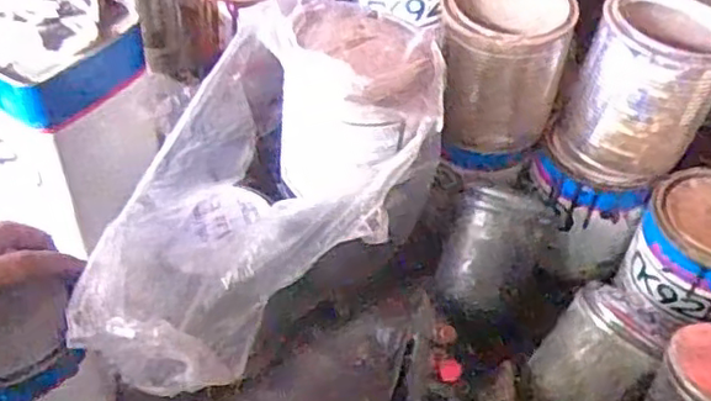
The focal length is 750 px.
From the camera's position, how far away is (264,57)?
0.579m

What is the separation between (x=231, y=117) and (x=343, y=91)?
0.141 m

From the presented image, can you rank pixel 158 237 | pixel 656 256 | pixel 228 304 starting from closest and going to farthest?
pixel 228 304 → pixel 158 237 → pixel 656 256

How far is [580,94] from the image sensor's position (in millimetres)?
576

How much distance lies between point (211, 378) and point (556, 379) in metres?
0.241

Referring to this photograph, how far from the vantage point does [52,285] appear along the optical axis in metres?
0.475

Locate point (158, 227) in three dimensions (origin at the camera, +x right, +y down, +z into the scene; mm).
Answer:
(-137, 19, 518)

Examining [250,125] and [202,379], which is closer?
[202,379]

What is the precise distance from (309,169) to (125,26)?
6.39 inches

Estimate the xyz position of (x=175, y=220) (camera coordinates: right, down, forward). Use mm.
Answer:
(-129, 14, 535)

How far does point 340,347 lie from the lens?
0.633 m

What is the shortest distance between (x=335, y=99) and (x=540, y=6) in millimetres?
189

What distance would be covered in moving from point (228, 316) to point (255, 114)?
214 millimetres

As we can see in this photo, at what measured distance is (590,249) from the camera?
0.648m

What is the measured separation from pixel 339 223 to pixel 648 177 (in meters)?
0.267

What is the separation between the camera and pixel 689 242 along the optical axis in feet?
1.834

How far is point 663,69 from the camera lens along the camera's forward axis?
1.717 ft

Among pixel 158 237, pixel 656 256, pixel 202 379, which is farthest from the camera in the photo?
pixel 656 256

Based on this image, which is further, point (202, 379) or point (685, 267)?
point (685, 267)

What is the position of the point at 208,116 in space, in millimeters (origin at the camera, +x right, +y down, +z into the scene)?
(-107, -61, 543)

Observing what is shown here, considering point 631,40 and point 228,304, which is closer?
point 228,304

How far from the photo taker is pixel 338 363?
0.624 meters

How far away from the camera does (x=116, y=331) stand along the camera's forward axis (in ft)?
1.352
